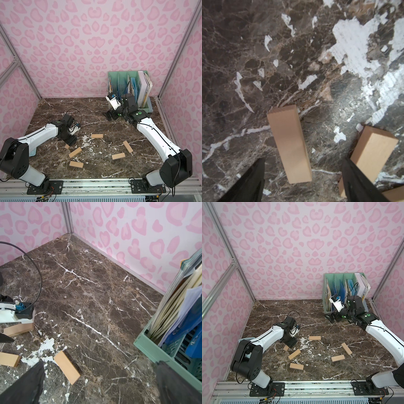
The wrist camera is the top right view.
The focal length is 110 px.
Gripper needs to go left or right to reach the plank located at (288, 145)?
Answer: Left
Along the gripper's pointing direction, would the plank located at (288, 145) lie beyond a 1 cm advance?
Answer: Yes
